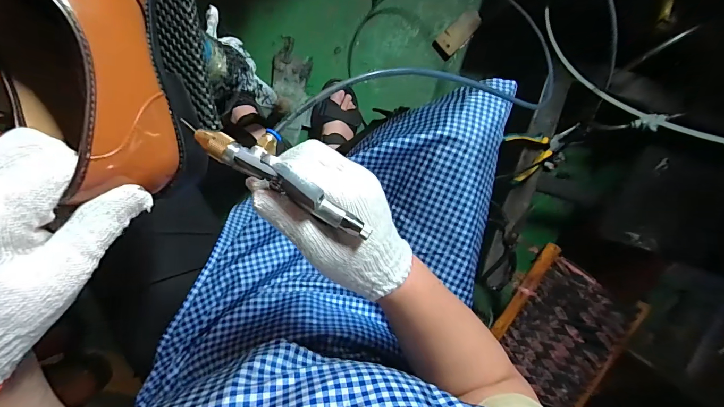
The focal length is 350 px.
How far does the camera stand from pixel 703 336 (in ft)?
2.27

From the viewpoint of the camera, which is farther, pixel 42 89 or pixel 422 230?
pixel 422 230

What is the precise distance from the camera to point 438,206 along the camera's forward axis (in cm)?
47.0

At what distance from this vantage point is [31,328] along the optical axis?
0.610 feet

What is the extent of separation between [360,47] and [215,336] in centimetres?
77.0

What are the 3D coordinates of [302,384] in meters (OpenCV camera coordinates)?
(-0.044, 0.135, 0.263)

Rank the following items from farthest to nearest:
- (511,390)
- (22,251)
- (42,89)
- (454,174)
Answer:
(454,174) > (511,390) > (42,89) > (22,251)

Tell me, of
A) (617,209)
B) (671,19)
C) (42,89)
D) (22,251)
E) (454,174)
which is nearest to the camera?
(22,251)

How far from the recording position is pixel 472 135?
466 millimetres

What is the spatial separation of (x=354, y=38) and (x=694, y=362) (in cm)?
102.8

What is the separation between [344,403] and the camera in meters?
0.24

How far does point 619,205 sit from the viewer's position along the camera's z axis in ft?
2.74

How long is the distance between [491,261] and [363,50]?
61.5cm

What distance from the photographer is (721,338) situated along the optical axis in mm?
704

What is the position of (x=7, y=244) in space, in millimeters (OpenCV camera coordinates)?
(-173, 20, 172)

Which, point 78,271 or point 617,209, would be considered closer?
point 78,271

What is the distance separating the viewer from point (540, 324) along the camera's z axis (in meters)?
0.73

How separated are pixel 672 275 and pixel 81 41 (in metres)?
1.02

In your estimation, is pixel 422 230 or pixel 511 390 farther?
pixel 422 230

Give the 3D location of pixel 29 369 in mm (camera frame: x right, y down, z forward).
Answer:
(-220, 110, 234)

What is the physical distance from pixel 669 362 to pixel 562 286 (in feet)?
0.98

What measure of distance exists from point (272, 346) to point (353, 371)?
0.08 meters

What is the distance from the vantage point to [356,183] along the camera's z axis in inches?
10.19
